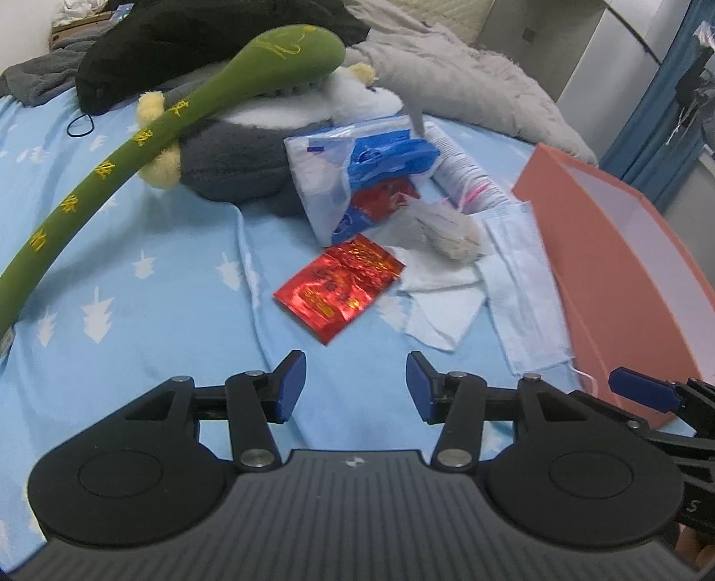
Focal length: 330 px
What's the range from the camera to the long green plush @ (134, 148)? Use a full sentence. Judging by eye, the long green plush @ (134, 148) is 19.1cm from the camera.
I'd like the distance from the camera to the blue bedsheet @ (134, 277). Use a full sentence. In this image, the depth of the blue bedsheet @ (134, 277) is roughly 21.9cm.
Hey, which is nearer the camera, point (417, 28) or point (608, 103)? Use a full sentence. Between point (417, 28) and point (608, 103), the one that comes first in depth is point (417, 28).
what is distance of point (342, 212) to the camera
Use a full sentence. Point (342, 212) is at a depth of 26.5cm.
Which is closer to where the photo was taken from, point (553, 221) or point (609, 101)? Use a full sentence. Of point (609, 101) and point (553, 221), the one nearer the lens is point (553, 221).
